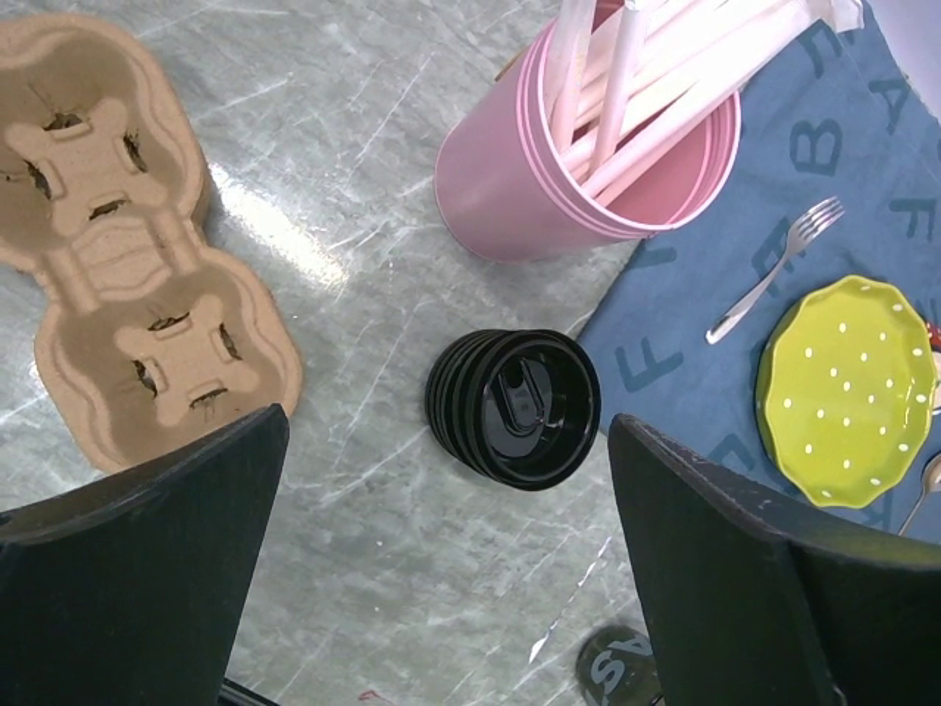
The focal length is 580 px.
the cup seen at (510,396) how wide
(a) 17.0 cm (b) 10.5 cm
(b)
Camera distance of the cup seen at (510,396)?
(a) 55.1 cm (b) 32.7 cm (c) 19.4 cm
(b)
